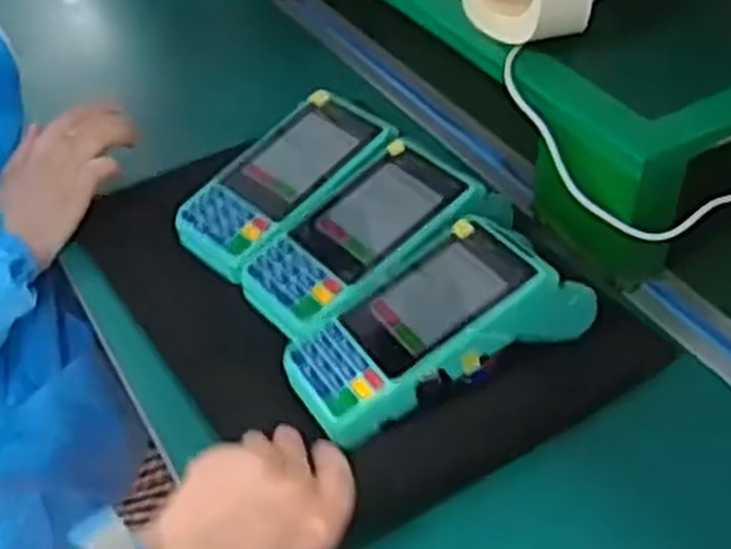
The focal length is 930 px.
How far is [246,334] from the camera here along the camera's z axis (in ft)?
1.835

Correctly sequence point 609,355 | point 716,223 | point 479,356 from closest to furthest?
point 479,356 < point 609,355 < point 716,223

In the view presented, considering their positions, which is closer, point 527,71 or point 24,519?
point 527,71

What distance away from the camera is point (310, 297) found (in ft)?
1.805

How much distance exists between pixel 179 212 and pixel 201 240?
3.0cm

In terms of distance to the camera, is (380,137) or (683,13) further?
(683,13)

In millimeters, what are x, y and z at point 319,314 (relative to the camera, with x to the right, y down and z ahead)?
(-27, 23, 543)

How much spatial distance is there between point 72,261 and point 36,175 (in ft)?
0.214

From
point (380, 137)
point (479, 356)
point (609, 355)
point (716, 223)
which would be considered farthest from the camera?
point (716, 223)

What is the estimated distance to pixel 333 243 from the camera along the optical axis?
574mm

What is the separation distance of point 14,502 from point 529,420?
0.419 metres

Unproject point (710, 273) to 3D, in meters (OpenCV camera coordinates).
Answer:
(0.268, -0.001, 0.720)

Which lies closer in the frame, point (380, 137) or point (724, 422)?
point (724, 422)

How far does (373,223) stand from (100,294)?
202 mm

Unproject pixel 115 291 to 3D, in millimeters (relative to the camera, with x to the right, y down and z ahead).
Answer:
(-169, 12, 634)

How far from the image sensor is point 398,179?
1.933ft

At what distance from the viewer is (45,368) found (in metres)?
0.675

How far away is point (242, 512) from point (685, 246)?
45.7cm

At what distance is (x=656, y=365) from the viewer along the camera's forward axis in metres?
0.562

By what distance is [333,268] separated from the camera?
566 millimetres

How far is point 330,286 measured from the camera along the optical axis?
0.556 m

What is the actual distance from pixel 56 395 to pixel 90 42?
694 millimetres

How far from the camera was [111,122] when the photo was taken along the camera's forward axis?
66.8 centimetres
